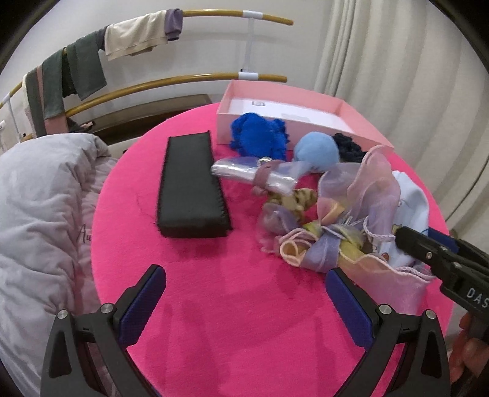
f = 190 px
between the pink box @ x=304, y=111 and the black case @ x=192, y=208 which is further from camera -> The pink box, I'd say.
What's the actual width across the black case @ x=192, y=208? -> 5.8 cm, roughly.
